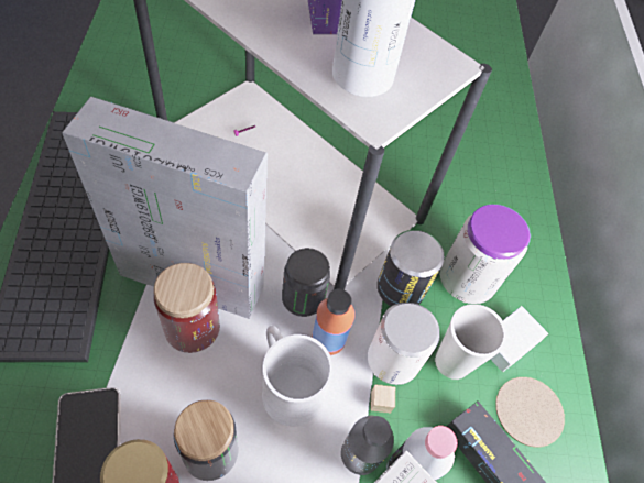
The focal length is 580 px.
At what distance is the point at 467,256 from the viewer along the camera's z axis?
78.3cm

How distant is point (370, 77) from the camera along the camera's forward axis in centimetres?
59.5

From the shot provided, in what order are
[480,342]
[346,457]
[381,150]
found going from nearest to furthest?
[381,150] < [346,457] < [480,342]

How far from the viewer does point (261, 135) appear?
994mm

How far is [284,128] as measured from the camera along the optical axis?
1009mm

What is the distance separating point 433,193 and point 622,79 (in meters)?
0.452

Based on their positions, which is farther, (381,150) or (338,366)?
(338,366)

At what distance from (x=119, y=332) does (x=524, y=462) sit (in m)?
0.552

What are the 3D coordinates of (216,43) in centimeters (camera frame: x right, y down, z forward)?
(-20.4, -38.2, 111.6)

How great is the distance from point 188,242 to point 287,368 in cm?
22.4

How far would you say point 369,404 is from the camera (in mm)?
769

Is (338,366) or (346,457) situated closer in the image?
(346,457)

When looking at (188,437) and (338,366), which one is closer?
(188,437)

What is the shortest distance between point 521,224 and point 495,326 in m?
0.144

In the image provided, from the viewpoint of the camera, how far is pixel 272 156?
972 millimetres

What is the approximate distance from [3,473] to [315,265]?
17.51 inches

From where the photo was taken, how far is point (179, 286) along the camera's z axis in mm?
696

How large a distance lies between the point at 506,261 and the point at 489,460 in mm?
253

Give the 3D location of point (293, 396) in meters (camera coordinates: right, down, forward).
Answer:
(-0.038, 0.205, 0.761)

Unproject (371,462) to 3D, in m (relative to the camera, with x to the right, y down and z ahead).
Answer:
(0.056, 0.252, 0.655)

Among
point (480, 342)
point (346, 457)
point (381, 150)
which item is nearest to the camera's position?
point (381, 150)

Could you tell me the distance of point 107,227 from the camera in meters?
0.721

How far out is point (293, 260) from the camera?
0.763m
